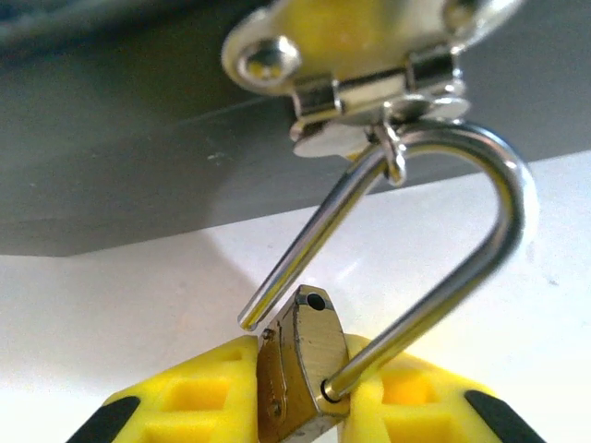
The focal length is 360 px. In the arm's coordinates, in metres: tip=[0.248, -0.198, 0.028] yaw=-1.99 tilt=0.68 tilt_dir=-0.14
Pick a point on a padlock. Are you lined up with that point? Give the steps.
Padlock: at (303, 355)
Going straight down, the gripper lands at: (302, 354)
Error right in the image ≈ 0.005 m
Error up in the image ≈ 0.003 m
Image right, in the arm's axes = (cos(yaw), sin(yaw)) = (cos(-1.99), sin(-1.99)) = (-0.407, -0.913)
Image up, in the arm's axes = (-sin(yaw), cos(yaw)) = (0.913, -0.407)
Move = error right × image right + error up × image up = 0.005 × (-0.407, -0.913) + 0.003 × (0.913, -0.407) = (0.001, -0.006) m
Target = tip + move = (0.248, -0.198) + (0.001, -0.006) = (0.249, -0.204) m
Distance to move = √(0.001² + (-0.006)²) = 0.006 m
Lined up (within 0.02 m)? 0.006 < 0.02, so yes
